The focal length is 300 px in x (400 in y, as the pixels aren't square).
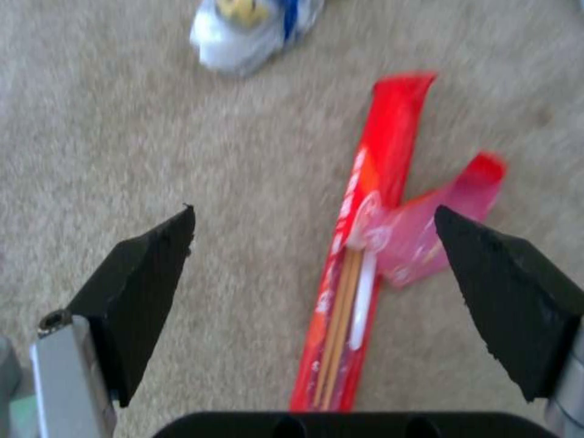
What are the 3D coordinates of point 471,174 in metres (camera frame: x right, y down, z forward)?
(0.117, -0.022, 0.190)

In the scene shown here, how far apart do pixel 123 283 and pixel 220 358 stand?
13.6 centimetres

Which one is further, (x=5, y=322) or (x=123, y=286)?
(x=5, y=322)

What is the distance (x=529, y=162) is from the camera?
20.8 cm

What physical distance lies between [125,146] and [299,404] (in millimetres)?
233

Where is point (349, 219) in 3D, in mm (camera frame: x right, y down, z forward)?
(38, 0, 196)

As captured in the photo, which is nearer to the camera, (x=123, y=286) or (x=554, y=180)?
(x=123, y=286)

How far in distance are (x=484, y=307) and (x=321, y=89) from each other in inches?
7.82

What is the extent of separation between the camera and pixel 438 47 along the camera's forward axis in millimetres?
251

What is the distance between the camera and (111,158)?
0.893ft

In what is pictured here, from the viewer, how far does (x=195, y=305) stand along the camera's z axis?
215mm

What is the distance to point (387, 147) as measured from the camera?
20.3 cm

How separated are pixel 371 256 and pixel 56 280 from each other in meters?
0.254

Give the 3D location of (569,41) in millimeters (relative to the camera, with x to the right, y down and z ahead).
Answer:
(222, -107, 232)

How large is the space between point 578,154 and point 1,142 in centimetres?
51.5

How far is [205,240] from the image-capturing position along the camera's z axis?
0.230 meters

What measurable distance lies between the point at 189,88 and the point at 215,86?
2.7 cm

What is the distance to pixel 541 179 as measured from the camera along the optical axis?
0.665ft

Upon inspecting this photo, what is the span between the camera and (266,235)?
0.223 meters

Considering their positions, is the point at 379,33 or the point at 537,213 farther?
the point at 379,33

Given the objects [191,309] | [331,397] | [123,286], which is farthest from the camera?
[191,309]

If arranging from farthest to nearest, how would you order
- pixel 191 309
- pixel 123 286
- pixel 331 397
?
1. pixel 191 309
2. pixel 331 397
3. pixel 123 286

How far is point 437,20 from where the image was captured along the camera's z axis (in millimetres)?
260
